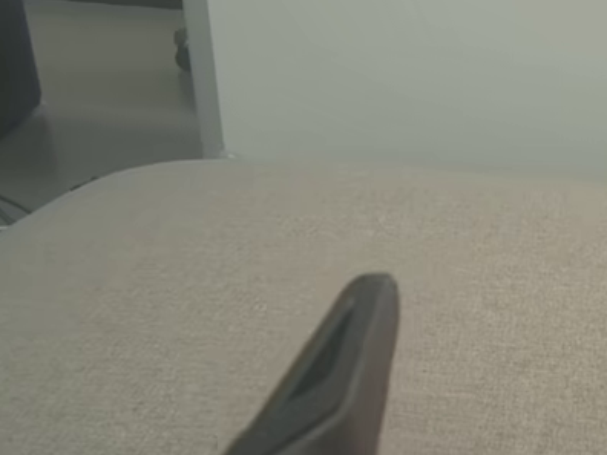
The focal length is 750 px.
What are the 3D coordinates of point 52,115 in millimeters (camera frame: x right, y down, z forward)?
(-561, -263, 2053)

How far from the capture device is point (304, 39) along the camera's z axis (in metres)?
0.878

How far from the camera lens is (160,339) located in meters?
0.381

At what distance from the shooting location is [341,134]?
913mm

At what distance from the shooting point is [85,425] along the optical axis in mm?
334

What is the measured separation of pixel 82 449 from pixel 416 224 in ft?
0.726

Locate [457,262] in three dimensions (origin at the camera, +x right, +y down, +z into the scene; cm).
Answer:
(8.2, 1.9, 41.0)

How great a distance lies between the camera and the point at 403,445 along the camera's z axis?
29.1 cm

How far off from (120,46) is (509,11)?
201.3cm

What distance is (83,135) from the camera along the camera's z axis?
76.46 inches

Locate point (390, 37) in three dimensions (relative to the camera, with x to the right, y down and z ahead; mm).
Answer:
(92, -208, 840)

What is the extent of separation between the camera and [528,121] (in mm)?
821

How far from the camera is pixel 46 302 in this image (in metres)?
0.432

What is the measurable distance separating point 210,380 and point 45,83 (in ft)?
6.868

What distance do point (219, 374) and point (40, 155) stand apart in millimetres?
1591

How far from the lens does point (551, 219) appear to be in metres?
0.453
